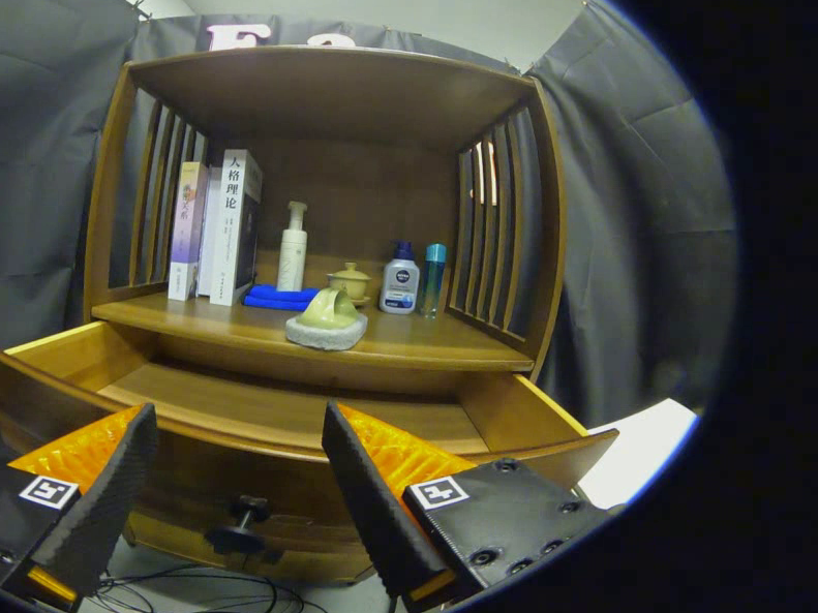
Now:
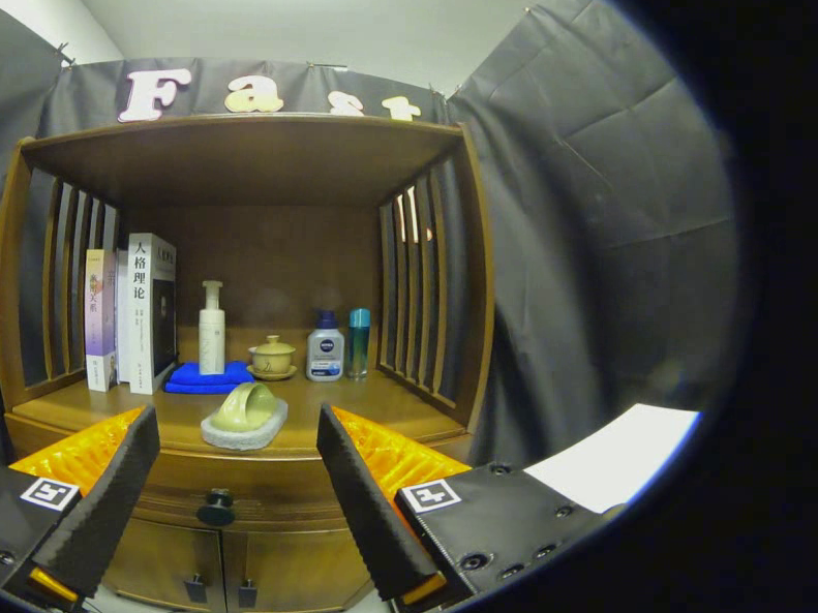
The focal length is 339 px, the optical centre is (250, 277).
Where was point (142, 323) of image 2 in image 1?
[230, 232]
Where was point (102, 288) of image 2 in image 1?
[195, 198]
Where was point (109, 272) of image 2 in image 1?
[202, 184]
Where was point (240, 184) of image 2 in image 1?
[330, 117]
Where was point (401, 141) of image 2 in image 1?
[480, 85]
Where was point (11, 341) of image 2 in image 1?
[100, 249]
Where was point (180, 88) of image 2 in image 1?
[260, 41]
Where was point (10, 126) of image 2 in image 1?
[93, 70]
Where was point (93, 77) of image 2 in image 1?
[172, 29]
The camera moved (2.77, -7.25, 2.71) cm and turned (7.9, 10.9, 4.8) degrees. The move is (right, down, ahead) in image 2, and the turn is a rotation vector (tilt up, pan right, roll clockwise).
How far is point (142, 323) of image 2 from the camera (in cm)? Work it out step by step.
In image 1: (230, 232)
Lens distortion: too large to triangulate
Estimated depth ≈ 47.3 cm
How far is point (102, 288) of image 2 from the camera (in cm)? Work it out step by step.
In image 1: (195, 198)
Lens distortion: too large to triangulate
Estimated depth ≈ 46.8 cm
